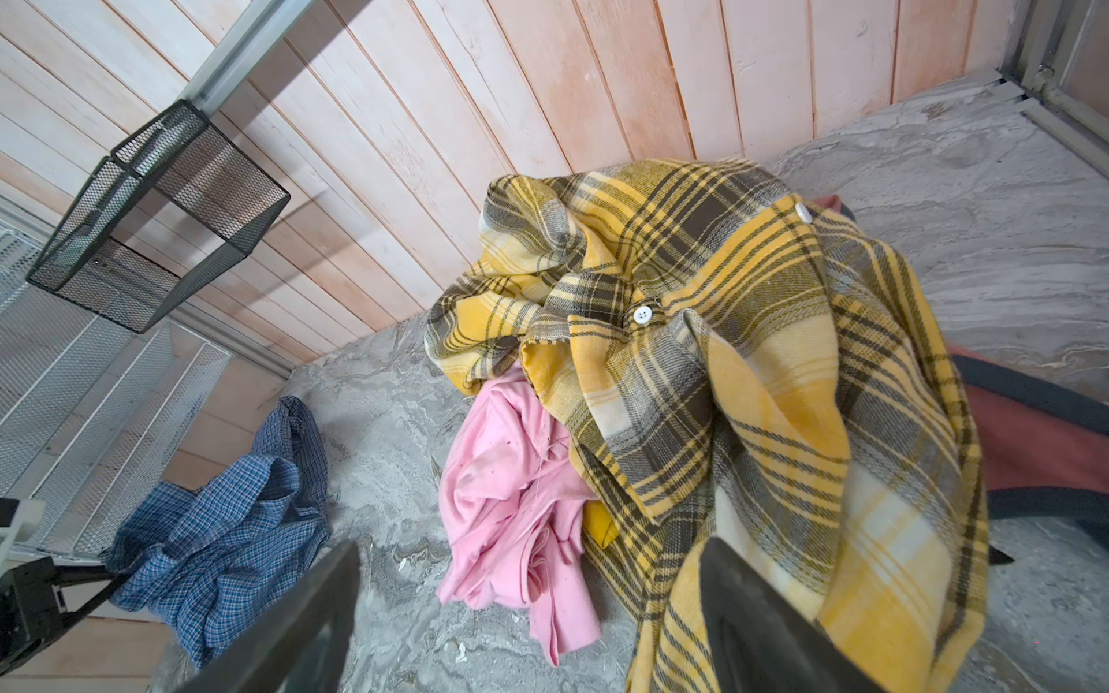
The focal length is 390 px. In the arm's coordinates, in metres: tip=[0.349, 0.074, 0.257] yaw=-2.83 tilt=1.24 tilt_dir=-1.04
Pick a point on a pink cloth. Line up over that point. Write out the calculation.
Pink cloth: at (514, 492)
Going straight down, the gripper lands at: (683, 624)
Gap right in the picture ≈ -0.113 m
Gap up in the picture ≈ 0.090 m
Picture right, in the arm's axes = (cos(yaw), sin(yaw)) = (cos(-2.83), sin(-2.83)) = (-0.952, -0.307)
Picture up, in the arm's axes = (-sin(yaw), cos(yaw)) = (0.307, -0.952)
Move = gap right × picture right + gap up × picture up = -0.113 × (-0.952, -0.307) + 0.090 × (0.307, -0.952) = (0.135, -0.051) m
Target = tip + move = (0.349, 0.074) + (0.135, -0.051) = (0.484, 0.023) m
Length of the move = √(0.135² + (-0.051)²) = 0.144 m
Lined up already (within 0.02 m)? 0.144 ≥ 0.02, so no
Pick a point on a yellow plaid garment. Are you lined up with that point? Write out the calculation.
Yellow plaid garment: at (768, 420)
Going straight down, the gripper lands at: (683, 624)
Gap right in the picture ≈ 0.068 m
Gap up in the picture ≈ 0.063 m
Picture right, in the arm's axes = (cos(yaw), sin(yaw)) = (cos(-2.83), sin(-2.83)) = (-0.952, -0.307)
Picture up, in the arm's axes = (-sin(yaw), cos(yaw)) = (0.307, -0.952)
Move = gap right × picture right + gap up × picture up = 0.068 × (-0.952, -0.307) + 0.063 × (0.307, -0.952) = (-0.045, -0.081) m
Target = tip + move = (0.349, 0.074) + (-0.045, -0.081) = (0.304, -0.007) m
Length of the move = √((-0.045)² + (-0.081)²) = 0.093 m
Lined up (within 0.02 m)? 0.093 ≥ 0.02, so no
